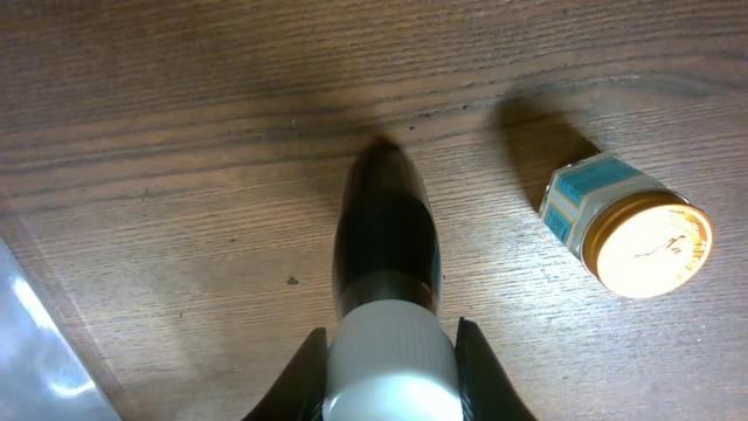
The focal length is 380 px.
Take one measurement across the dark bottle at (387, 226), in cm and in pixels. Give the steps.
Physical size ≈ 2.8 cm
Opposite edges: (338, 230), (433, 224)
Size in the image = sqrt((433 - 338)^2 + (230 - 224)^2) = 95 px
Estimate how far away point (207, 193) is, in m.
0.177
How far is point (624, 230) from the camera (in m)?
0.126
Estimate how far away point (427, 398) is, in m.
0.068
